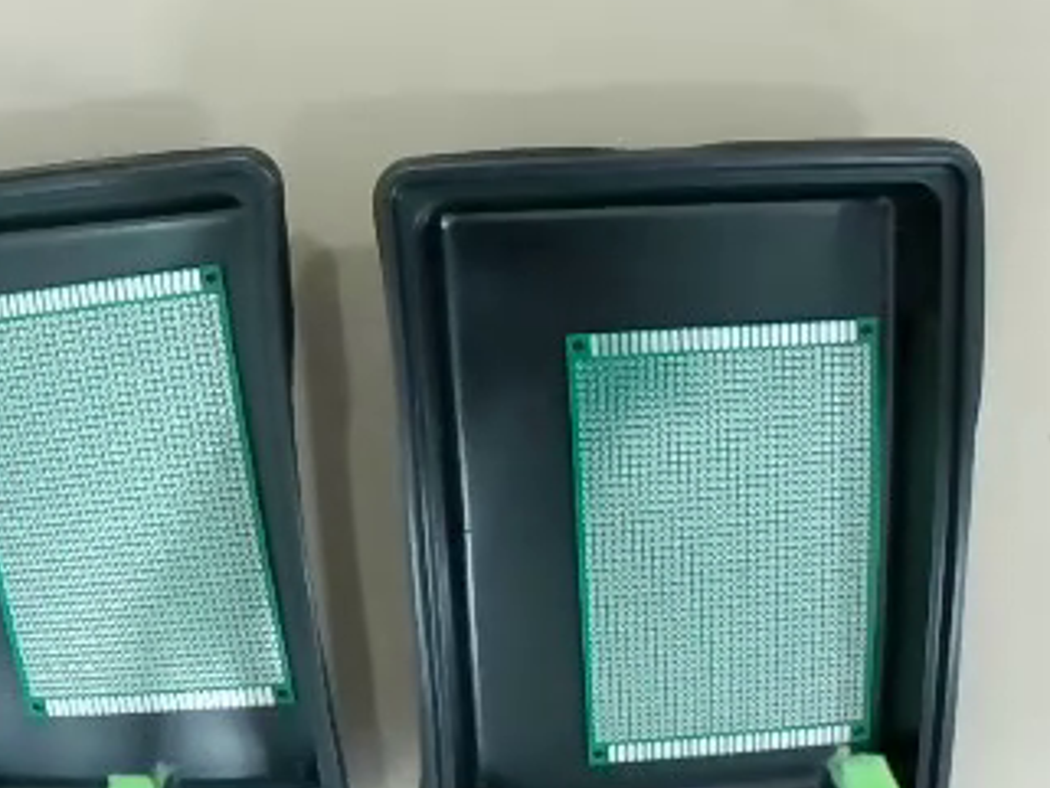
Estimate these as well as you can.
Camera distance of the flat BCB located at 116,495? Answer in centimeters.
30cm
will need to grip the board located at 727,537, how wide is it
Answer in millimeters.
81mm
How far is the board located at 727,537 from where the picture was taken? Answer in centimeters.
30cm
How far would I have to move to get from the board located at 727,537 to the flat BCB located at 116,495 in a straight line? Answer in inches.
6in
